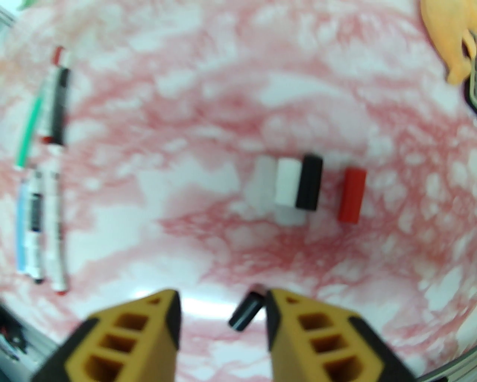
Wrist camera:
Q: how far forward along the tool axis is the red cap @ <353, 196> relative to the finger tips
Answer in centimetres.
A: 7.2
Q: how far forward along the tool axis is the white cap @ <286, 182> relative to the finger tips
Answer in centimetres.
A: 8.7
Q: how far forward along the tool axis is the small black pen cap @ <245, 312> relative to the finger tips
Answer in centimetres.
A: 3.9
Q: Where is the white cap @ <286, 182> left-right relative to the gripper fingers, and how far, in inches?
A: right: 1.6
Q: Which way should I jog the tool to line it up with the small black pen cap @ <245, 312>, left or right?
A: right
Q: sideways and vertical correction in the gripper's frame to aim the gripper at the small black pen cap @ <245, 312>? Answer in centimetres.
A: right: 1.3 and down: 6.9
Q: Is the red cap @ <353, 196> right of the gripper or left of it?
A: right
